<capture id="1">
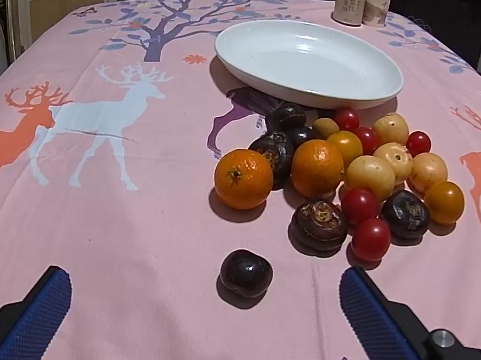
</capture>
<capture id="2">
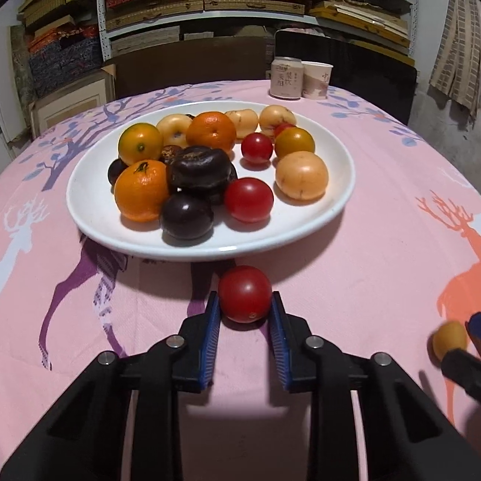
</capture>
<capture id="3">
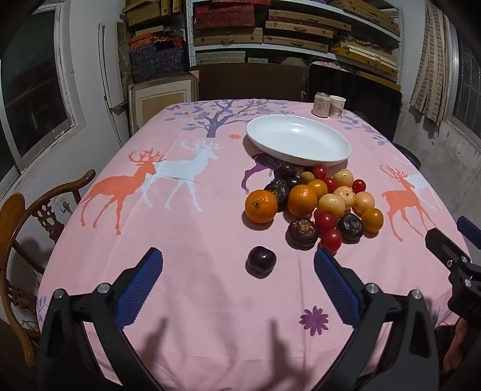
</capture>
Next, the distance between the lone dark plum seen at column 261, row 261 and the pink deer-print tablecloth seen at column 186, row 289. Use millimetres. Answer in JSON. {"estimate_mm": 90}
